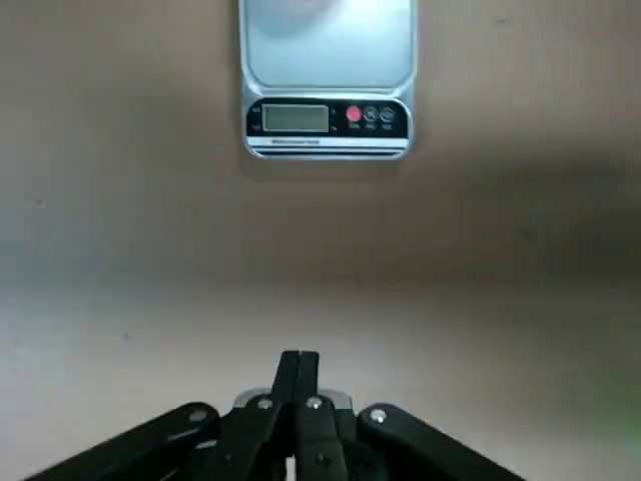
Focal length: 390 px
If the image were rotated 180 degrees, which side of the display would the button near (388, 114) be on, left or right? Left.
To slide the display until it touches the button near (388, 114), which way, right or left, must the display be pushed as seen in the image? Right.
